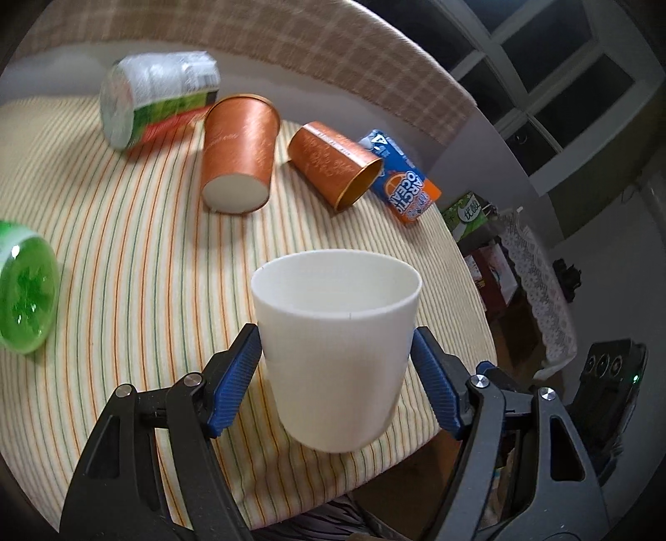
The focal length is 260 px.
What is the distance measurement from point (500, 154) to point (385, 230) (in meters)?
0.54

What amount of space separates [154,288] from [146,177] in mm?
98

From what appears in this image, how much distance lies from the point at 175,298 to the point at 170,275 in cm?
1.6

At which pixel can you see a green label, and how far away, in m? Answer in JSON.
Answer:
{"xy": [158, 112], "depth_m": 0.135}

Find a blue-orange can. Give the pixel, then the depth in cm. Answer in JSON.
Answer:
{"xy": [406, 183], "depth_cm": 29.7}

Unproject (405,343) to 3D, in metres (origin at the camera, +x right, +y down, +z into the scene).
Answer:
(0.029, 0.032, 0.096)

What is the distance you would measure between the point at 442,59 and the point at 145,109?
4.678 feet

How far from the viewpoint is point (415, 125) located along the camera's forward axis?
1.382 ft

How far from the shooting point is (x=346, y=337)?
82mm

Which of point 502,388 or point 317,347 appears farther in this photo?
point 502,388

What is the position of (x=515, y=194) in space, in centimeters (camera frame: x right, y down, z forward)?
(71.1, -26.9, 79.1)

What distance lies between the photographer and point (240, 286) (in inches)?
6.73

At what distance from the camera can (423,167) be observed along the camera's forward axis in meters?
0.56

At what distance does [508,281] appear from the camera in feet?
2.55

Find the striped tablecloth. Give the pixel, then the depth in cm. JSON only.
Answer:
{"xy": [137, 266], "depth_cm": 13.1}

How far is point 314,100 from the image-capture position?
33.5 cm

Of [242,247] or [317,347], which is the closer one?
[317,347]

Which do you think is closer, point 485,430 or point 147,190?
point 485,430

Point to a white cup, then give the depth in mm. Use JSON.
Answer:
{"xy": [337, 346], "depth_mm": 83}

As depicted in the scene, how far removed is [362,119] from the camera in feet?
1.28

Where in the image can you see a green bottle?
(25, 287)

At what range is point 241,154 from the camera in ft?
0.51
